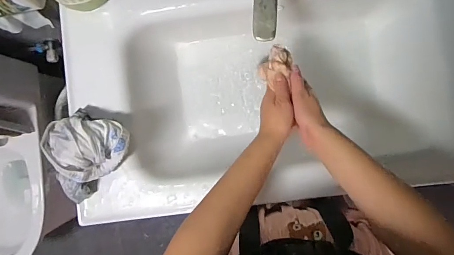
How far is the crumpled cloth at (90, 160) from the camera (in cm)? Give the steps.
Edge pixels: (63, 191), (126, 129)
Physical span ≈ 15.8 cm
Span in pixels = √((126 − 63)² + (191 − 129)²) = 88 px
Focal length ≈ 330 px
Depth = focal length × physical span / span in pixels = 330 × 15.8 / 88 = 59.2 cm
